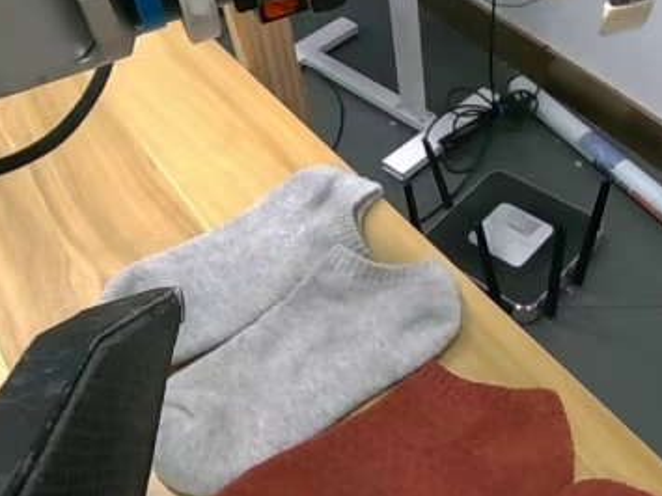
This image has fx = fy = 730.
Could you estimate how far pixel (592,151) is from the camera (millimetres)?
roughly 1274 millimetres
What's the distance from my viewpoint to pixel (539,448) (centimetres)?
roughly 35 centimetres
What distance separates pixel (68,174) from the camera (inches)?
roughly 21 inches
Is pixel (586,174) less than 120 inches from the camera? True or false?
true
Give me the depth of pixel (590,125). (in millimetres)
roughly 1365 millimetres
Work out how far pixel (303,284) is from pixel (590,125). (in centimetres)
roughly 110 centimetres
